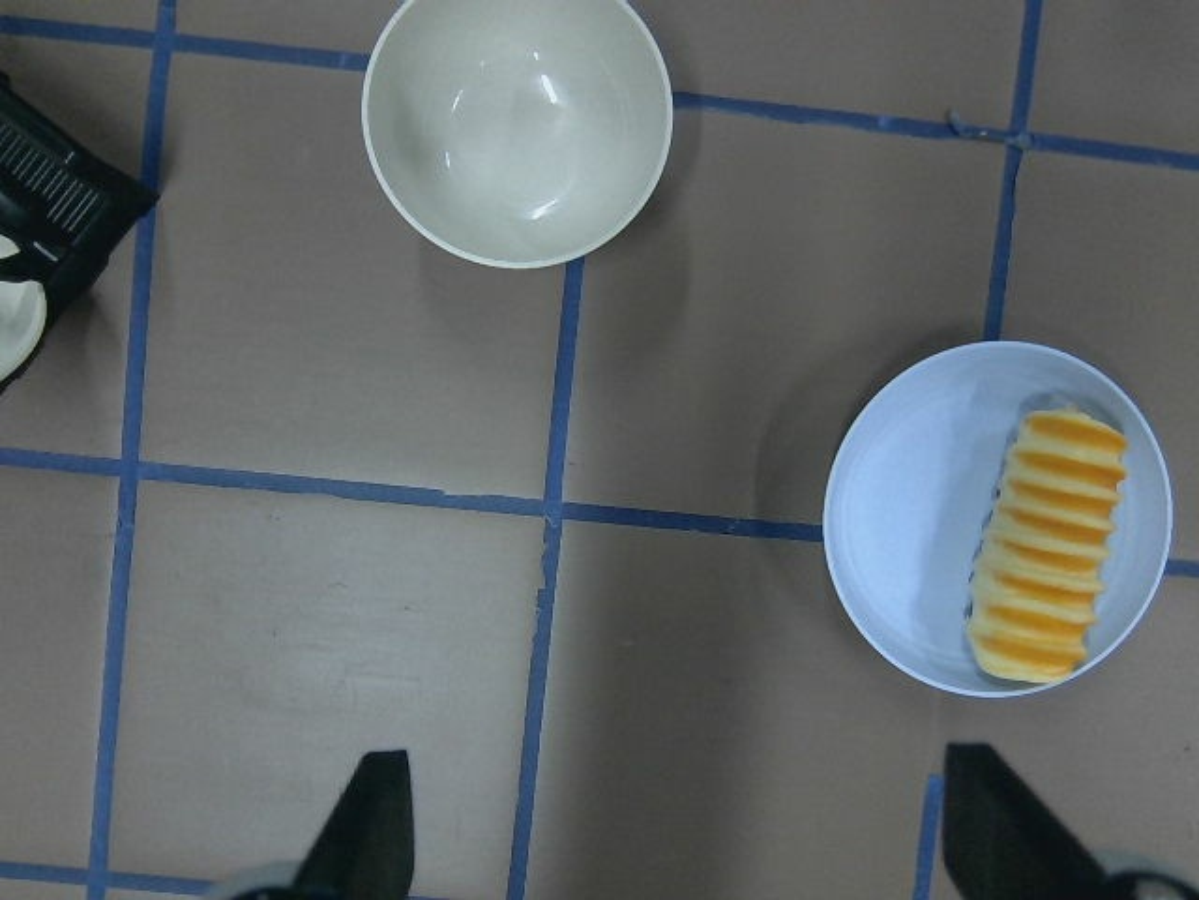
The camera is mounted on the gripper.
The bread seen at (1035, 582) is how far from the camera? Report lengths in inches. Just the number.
18.3

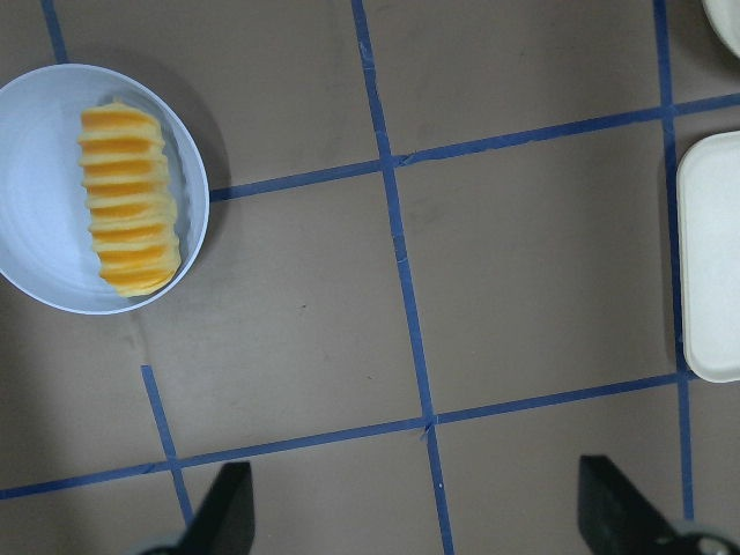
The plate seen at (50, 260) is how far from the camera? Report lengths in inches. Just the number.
18.2

